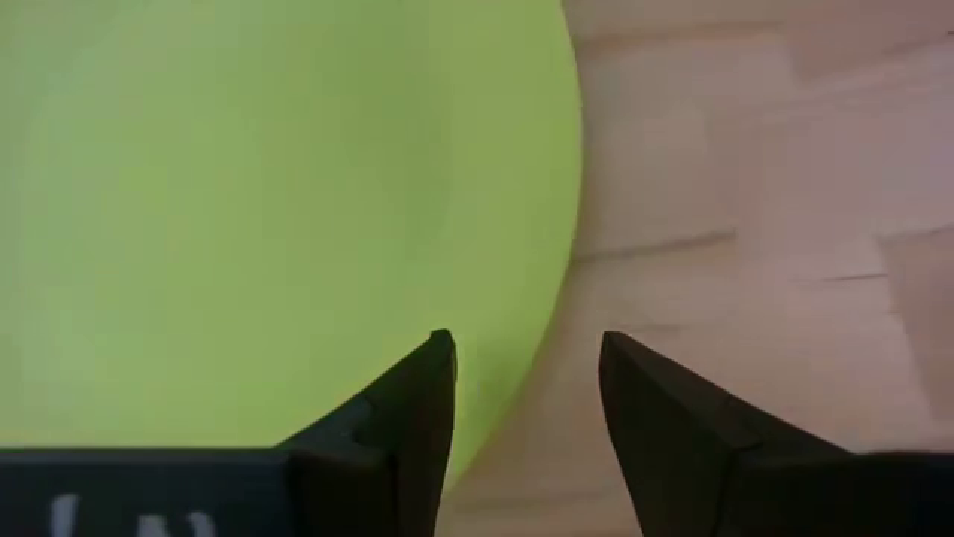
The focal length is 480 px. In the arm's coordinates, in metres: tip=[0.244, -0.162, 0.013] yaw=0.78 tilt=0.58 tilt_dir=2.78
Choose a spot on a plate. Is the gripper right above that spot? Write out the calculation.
Plate: at (267, 196)
Where the gripper would land: (551, 352)
Error right in the image ≈ -0.094 m
Error up in the image ≈ 0.052 m
Image right, in the arm's axes = (cos(yaw), sin(yaw)) = (cos(0.78), sin(0.78)) = (0.711, 0.703)
Image up, in the arm's axes = (-sin(yaw), cos(yaw)) = (-0.703, 0.711)
Move = error right × image right + error up × image up = -0.094 × (0.711, 0.703) + 0.052 × (-0.703, 0.711) = (-0.103, -0.029) m
Goal = tip + move = (0.244, -0.162) + (-0.103, -0.029) = (0.141, -0.191) m
Distance to move = √((-0.103)² + (-0.029)²) = 0.107 m
Lined up (within 0.02 m)? 0.107 ≥ 0.02, so no
